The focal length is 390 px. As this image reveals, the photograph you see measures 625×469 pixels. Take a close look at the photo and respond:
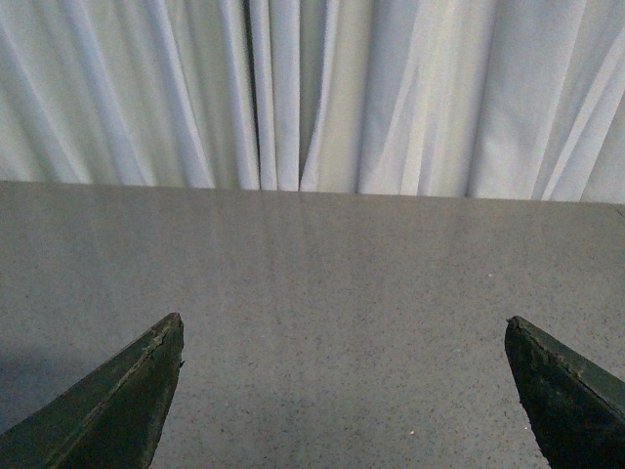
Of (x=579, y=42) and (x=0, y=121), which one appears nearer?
(x=579, y=42)

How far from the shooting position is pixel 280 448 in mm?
308

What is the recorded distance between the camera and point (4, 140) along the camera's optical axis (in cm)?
74.1

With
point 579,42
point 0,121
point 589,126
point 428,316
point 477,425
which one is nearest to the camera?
point 477,425

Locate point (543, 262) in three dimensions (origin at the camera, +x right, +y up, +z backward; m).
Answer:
(0.299, -0.030, -0.501)

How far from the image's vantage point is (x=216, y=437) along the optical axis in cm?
31.7

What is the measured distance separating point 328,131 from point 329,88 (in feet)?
0.250

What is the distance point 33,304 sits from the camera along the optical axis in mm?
461

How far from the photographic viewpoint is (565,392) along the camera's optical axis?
78 mm

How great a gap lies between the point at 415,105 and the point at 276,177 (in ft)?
0.876

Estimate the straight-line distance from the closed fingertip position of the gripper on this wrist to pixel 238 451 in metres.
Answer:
0.261

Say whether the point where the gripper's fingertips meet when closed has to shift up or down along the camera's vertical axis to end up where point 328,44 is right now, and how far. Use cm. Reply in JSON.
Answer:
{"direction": "up", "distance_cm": 29.4}

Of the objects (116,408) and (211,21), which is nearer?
(116,408)

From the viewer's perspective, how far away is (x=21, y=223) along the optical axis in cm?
62.9

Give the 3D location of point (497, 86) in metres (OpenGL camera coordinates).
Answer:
(0.262, 0.217, -0.547)

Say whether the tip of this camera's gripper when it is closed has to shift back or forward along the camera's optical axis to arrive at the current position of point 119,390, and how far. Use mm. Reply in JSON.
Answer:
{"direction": "back", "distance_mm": 30}

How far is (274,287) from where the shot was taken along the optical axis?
0.478m

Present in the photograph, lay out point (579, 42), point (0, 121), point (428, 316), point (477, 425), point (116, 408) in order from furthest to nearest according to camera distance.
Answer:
1. point (0, 121)
2. point (579, 42)
3. point (428, 316)
4. point (477, 425)
5. point (116, 408)

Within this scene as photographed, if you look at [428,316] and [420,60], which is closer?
[428,316]

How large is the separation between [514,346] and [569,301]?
42.2 centimetres

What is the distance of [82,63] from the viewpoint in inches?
25.41

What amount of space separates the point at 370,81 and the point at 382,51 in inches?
1.85

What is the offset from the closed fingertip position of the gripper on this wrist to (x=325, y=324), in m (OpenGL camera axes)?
(0.006, -0.071, -0.322)

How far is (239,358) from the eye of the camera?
0.387 m

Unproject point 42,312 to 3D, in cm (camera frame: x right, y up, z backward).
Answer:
(-31.6, -8.5, -44.9)

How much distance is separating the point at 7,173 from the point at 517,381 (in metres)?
0.972

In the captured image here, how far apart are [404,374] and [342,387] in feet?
0.199
